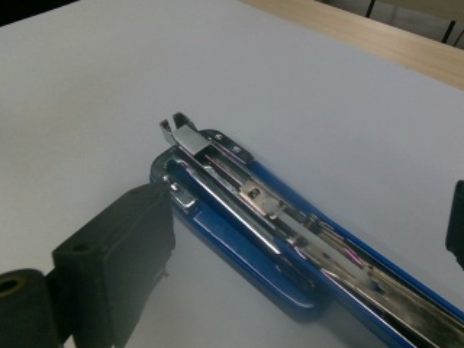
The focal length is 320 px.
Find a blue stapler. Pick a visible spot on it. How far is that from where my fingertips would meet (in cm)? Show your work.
Where the fingertips would meet: pixel (305, 192), depth ≈ 11.2 cm
Blue stapler: pixel (308, 264), depth ≈ 13.4 cm
Ahead = object depth − fingertip depth = 13.4 − 11.2 = 2.2 cm
Right of the fingertips ≈ 0.3 cm
Down from the fingertips ≈ 3.2 cm
Distance = √(ahead² + right² + down²) = √(2.2² + 0.3² + 3.2²) = 3.9 cm
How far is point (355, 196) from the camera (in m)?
0.191
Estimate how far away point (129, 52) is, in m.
0.312
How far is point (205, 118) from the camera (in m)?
0.243
